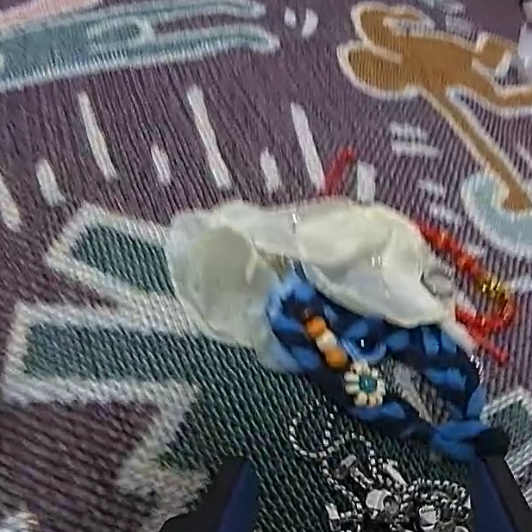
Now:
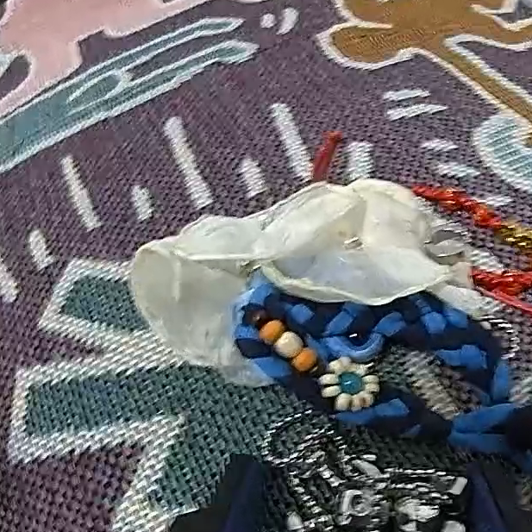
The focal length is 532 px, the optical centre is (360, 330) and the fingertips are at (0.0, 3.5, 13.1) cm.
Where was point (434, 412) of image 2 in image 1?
[423, 420]
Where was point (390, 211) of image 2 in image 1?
[409, 243]
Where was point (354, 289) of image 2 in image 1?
[387, 307]
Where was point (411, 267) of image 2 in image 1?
[423, 297]
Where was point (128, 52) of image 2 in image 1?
[150, 4]
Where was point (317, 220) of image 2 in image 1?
[361, 239]
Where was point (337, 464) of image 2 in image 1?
[367, 466]
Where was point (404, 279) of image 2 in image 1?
[422, 307]
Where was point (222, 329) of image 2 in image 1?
[261, 315]
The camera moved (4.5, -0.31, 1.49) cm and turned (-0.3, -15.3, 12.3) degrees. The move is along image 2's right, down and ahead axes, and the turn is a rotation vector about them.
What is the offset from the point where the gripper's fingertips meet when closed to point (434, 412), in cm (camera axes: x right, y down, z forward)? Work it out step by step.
In image 1: (423, 420)
Lens distortion: small
With the camera's turn undone = (423, 420) rotated by (0.3, 15.3, -12.3) degrees = (594, 391)
Disparity in x = 594 - 434 = 160 px
Pixels from centre = 594 - 360 = 234 px
Depth = (focal length × move right - pixels from centre × move ahead) / disparity = (532 × 4.5 - 234 × 1.49) / 160 = (2394 - 348.66) / 160 = 2045.34 / 160 = 12.8 cm
Right of the camera = (x - centre x) × depth / focal length = (434 - 360) × 12.8 / 532 = 1.8 cm
Down from the camera = (y - centre y) × depth / focal length = (412 - 330) × 12.8 / 532 = 2.0 cm
From the fingertips = (right, down, depth) - fingertips = (1.8, 2.0, 12.8) - (0.0, 3.5, 13.1) = (1.8, -1.5, -0.3) cm
If I closed now, would that point be between the fingertips? maybe
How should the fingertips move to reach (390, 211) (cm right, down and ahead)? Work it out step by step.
In image 1: (409, 243)
Lens distortion: small
With the camera's turn undone = (409, 243) rotated by (0.3, 15.3, -12.3) degrees = (537, 210)
Disparity in x = 537 - 390 = 147 px
Pixels from centre = 537 - 360 = 177 px
Depth = (focal length × move right - pixels from centre × move ahead) / disparity = (532 × 4.5 - 177 × 1.49) / 147 = (2394 - 263.73) / 147 = 2130.27 / 147 = 14.5 cm
Right of the camera = (x - centre x) × depth / focal length = (390 - 360) × 14.5 / 532 = 0.8 cm
Down from the camera = (y - centre y) × depth / focal length = (211 - 330) × 14.5 / 532 = -3.2 cm
From the fingertips = (right, down, depth) - fingertips = (0.8, -3.2, 14.5) - (0.0, 3.5, 13.1) = (0.8, -6.7, 1.4) cm
If I closed now, would that point be between the fingertips? no
